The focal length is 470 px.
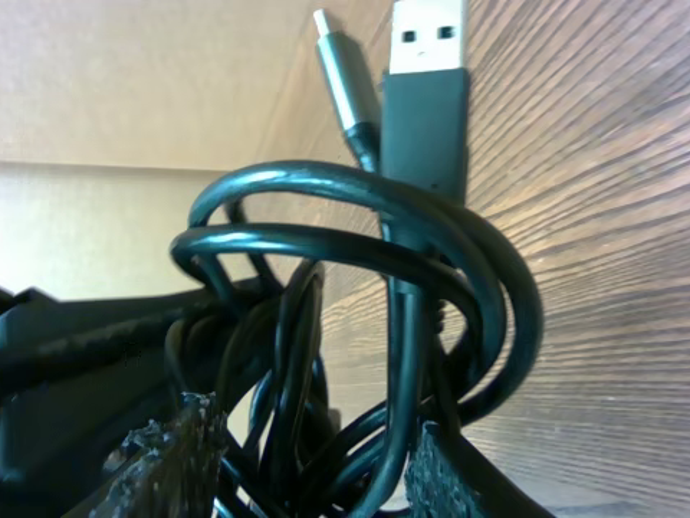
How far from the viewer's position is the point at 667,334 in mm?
201

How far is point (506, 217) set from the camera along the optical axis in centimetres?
28.6

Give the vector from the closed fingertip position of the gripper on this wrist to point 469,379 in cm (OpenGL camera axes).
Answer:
(3.1, 0.9, -0.5)

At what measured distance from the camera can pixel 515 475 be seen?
0.288 metres

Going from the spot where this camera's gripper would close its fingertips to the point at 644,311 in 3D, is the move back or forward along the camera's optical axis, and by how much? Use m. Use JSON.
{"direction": "forward", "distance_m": 0.115}

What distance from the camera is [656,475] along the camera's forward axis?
0.684 ft

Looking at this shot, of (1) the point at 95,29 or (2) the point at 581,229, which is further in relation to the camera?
(1) the point at 95,29

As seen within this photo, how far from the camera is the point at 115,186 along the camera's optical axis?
0.931 metres

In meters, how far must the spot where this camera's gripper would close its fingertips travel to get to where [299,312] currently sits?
0.043

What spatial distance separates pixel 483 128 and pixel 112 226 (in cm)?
83.4

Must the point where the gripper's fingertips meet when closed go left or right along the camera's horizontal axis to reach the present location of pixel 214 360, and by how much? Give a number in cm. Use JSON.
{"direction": "left", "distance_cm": 3.2}

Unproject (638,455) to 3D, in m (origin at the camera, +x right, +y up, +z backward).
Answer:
(0.131, -0.088, -0.215)

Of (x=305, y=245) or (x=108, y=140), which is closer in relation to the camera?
(x=305, y=245)

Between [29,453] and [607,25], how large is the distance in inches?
10.71

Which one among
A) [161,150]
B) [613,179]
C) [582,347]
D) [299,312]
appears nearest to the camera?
[299,312]

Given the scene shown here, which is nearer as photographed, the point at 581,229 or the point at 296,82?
the point at 581,229

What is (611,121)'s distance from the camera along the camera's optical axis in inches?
8.62

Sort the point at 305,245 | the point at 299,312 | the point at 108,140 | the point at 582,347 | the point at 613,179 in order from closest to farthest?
1. the point at 305,245
2. the point at 299,312
3. the point at 613,179
4. the point at 582,347
5. the point at 108,140

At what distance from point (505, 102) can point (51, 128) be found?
774mm

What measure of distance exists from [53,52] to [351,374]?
57.9 centimetres

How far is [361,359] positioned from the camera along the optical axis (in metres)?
0.495

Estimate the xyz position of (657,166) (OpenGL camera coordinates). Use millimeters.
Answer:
(131, 39, -201)

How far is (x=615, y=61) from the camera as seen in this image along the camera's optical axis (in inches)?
8.47

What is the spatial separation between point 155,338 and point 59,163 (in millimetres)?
912

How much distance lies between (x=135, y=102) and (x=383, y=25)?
484 mm

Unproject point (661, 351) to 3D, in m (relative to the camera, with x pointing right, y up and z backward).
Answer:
(0.134, -0.039, -0.204)

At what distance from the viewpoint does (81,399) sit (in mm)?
113
